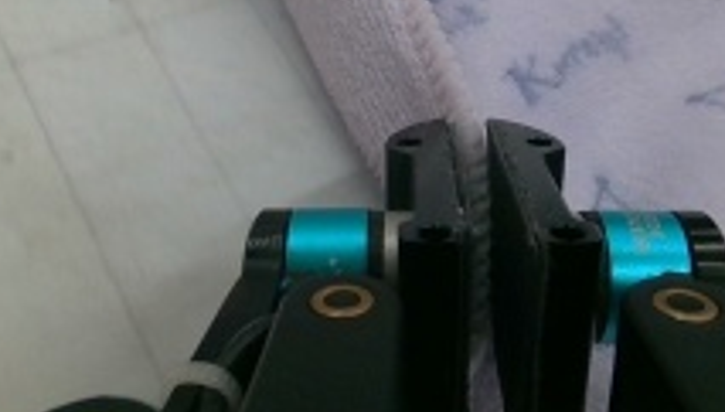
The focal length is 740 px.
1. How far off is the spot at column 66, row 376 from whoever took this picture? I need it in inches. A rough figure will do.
Looks like 4 in.
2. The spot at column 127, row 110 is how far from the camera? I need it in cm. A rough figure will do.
Around 12 cm.
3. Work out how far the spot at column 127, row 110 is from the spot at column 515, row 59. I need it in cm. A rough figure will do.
About 6 cm apart.
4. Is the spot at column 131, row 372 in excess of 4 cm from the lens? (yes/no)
Yes
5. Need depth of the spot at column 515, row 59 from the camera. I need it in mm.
About 126 mm from the camera.
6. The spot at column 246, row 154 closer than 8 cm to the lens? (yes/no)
No
